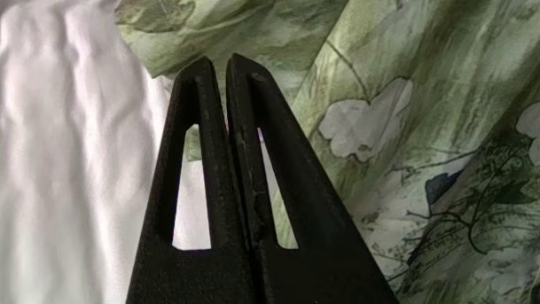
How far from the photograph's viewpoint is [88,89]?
491 millimetres

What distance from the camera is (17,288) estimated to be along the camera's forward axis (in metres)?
0.392

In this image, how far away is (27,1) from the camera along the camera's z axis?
505mm

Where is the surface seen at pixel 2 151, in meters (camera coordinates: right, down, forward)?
(-0.213, 0.000, 0.430)

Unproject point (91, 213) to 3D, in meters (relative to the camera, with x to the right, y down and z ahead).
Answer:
(-0.141, 0.049, 0.442)

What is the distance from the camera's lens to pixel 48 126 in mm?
458

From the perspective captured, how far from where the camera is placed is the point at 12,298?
1.273 feet

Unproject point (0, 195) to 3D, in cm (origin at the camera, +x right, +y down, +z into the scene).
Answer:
(-20.5, 3.4, 41.4)

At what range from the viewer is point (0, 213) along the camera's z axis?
40.8cm

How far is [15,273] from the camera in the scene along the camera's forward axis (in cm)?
39.5

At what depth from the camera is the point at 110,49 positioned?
52.2cm

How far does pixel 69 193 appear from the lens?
17.34 inches
